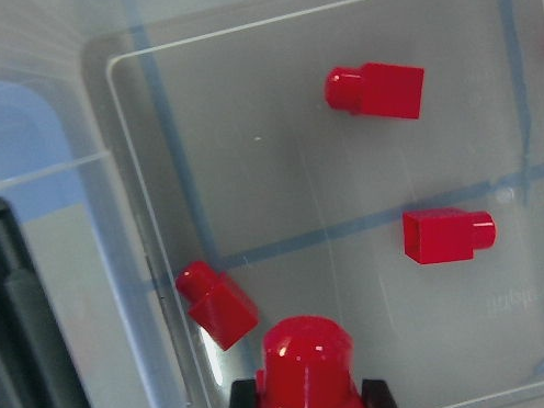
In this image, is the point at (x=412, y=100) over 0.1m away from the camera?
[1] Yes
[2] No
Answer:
[1] Yes
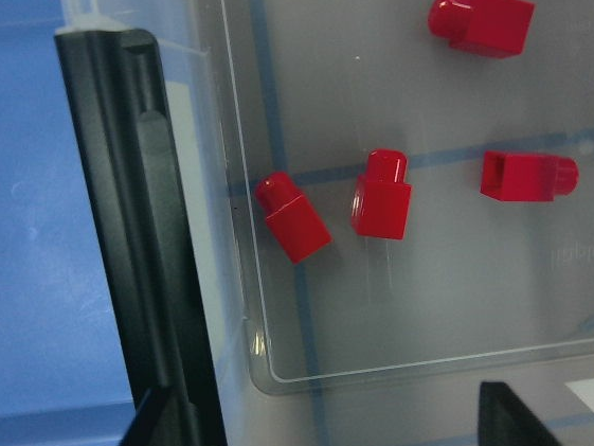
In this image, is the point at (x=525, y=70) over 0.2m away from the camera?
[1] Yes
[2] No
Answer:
[1] Yes
